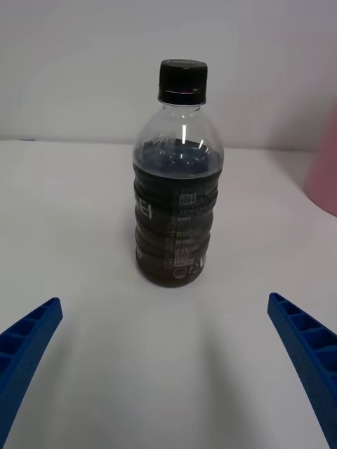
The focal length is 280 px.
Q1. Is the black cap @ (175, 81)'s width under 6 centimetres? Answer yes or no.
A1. yes

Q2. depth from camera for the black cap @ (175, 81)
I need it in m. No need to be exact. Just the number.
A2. 0.17

